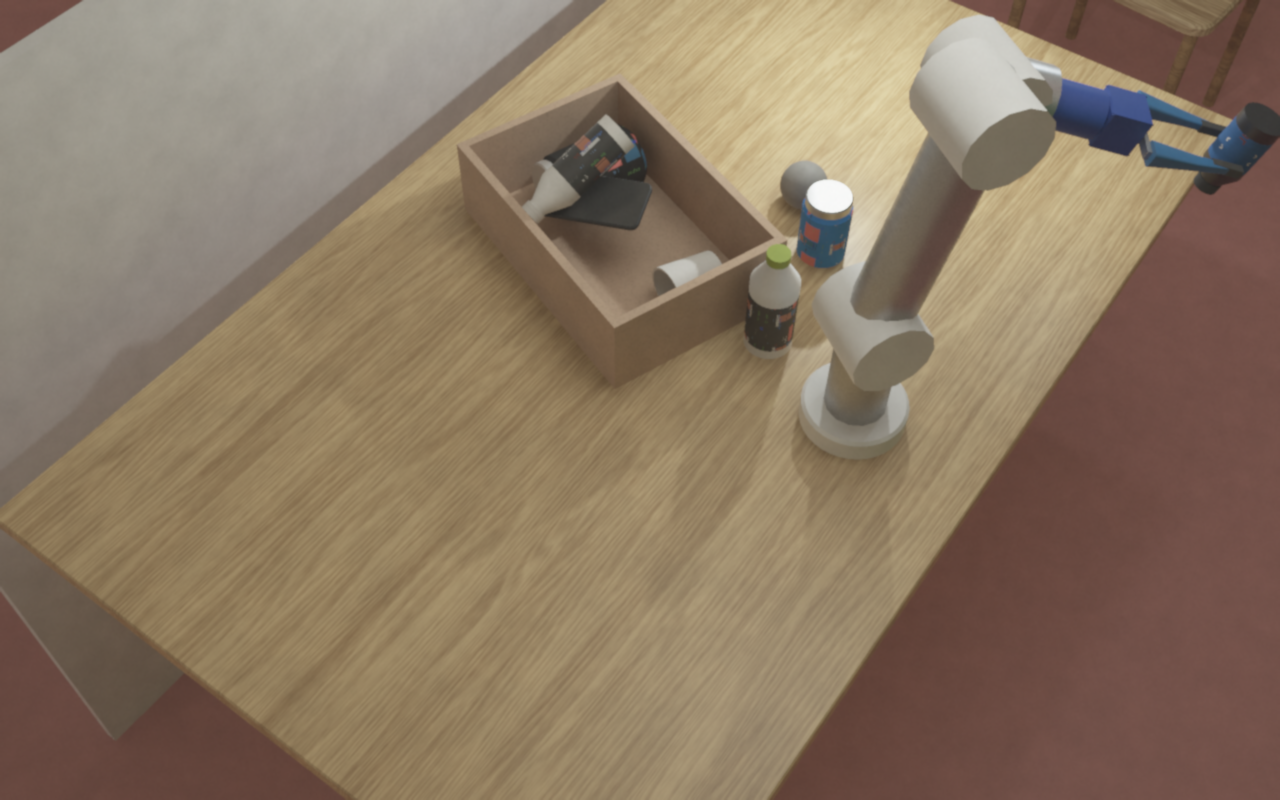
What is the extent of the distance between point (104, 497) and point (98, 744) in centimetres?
88.4

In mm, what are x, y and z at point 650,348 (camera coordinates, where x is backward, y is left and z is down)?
(-1703, -13, -64)

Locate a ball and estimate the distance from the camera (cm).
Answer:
(800, 181), 186.3 cm

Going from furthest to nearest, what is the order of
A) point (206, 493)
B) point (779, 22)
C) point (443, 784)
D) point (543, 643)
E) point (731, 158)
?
point (779, 22)
point (731, 158)
point (206, 493)
point (543, 643)
point (443, 784)

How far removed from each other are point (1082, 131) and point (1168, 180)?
0.532 m

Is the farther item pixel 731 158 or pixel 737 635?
pixel 731 158

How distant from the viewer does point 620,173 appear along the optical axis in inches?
73.19

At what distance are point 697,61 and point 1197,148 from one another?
748 millimetres

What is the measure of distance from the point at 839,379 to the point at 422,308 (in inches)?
22.20

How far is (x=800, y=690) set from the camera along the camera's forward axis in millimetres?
1478

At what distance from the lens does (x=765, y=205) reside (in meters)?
1.917

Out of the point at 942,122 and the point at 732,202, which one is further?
the point at 732,202

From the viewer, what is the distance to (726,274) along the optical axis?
1.687 meters

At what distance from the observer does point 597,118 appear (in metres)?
1.920

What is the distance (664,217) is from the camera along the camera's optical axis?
6.225 feet

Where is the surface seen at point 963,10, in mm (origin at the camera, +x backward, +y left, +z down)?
(-2182, -516, -621)

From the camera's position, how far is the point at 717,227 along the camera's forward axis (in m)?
1.836

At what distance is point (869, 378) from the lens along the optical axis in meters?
1.536
